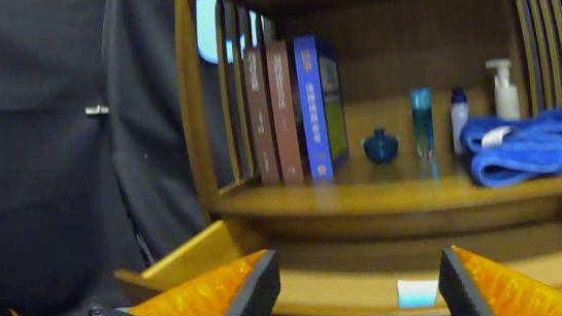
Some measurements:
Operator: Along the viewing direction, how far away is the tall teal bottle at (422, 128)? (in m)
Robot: 0.557 meters
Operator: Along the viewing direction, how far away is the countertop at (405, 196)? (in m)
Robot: 0.392 meters
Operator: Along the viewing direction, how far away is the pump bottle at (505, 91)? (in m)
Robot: 0.480 meters
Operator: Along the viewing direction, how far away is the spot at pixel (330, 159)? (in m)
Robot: 0.567 meters
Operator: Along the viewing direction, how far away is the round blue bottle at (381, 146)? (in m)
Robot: 0.572 meters
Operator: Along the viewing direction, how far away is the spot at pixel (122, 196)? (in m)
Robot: 1.315 meters
